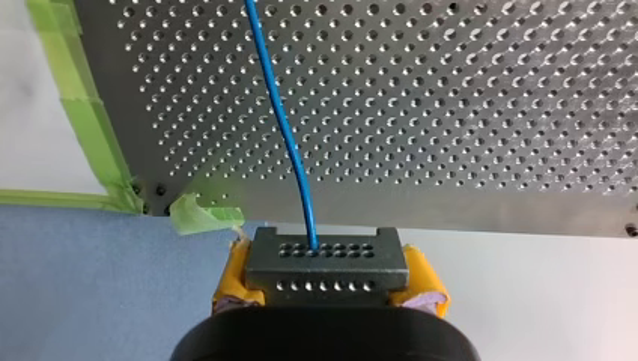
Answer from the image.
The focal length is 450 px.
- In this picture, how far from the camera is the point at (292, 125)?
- roughly 0.43 m
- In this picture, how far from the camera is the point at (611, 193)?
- roughly 0.44 m
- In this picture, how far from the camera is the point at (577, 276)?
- roughly 0.53 m
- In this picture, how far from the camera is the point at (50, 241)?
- roughly 0.61 m
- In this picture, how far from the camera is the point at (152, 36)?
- roughly 0.39 m
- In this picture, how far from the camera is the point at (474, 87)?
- roughly 0.38 m
